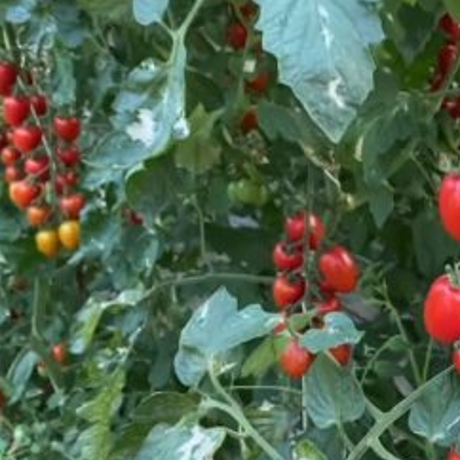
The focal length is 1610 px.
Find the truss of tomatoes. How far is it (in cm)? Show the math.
Pixel: (38, 158)
Opposite edges: (8, 61), (67, 249)
Apparent span = √((67 − 8)² + (249 − 61)²) = 197 px
Actual span ≈ 16.5 cm
Depth = focal length × actual span / apparent span = 1610 × 16.5 / 197 = 134.8 cm
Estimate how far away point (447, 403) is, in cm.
85.5
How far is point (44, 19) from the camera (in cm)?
112.7
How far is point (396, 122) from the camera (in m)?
0.93
